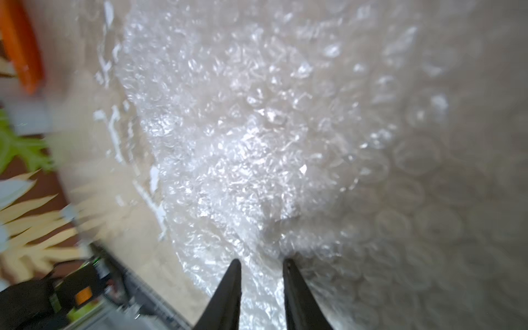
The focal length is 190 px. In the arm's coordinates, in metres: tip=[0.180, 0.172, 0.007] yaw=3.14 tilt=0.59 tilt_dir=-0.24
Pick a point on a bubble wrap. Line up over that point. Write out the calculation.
Bubble wrap: at (334, 120)
Where the gripper would land: (266, 265)
Offset right in the image ~ 0.024 m
Offset up in the image ~ 0.071 m
Image right, in the arm's axes = (cos(yaw), sin(yaw)) = (cos(3.14), sin(3.14)) = (-1.000, 0.002)
Image up, in the arm's axes = (-sin(yaw), cos(yaw)) = (-0.002, -1.000)
Move = offset right * image right + offset up * image up = 0.024 * (-1.000, 0.002) + 0.071 * (-0.002, -1.000) = (-0.024, -0.071) m
New position = tip + move = (0.180, 0.172) + (-0.024, -0.071) = (0.156, 0.101) m
Length of the move = sqrt((-0.024)**2 + (-0.071)**2) = 0.075 m
Lined up to begin with (within 0.02 m)? 0.075 >= 0.02, so no
